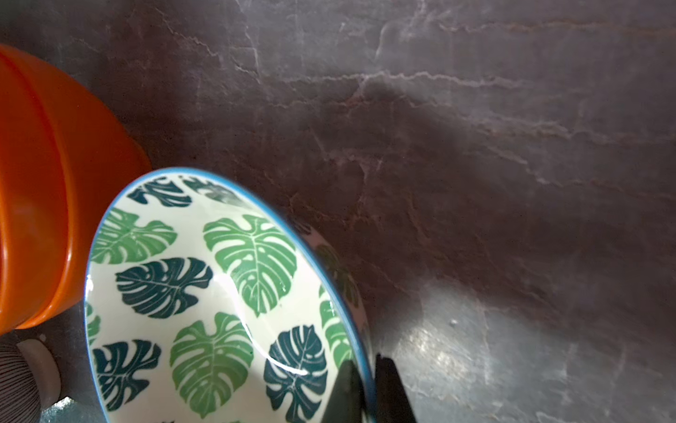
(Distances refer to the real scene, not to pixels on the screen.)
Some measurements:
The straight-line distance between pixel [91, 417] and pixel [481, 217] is 291 millimeters.
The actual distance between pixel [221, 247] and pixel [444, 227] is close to 93 millimeters.
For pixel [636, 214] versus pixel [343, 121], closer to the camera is pixel [636, 214].
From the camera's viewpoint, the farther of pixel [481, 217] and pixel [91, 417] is pixel [91, 417].
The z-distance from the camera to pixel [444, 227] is 123 millimeters.
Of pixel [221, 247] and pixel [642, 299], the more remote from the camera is pixel [221, 247].
